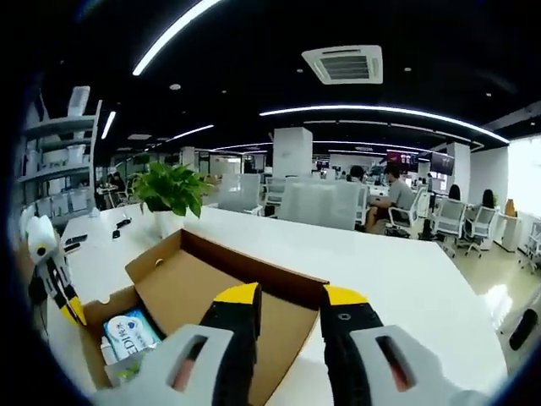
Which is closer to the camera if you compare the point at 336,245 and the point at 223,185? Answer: point at 336,245
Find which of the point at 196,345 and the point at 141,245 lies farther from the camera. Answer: point at 141,245
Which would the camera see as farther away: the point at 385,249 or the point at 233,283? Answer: point at 385,249
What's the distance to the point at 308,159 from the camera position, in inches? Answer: 211.8
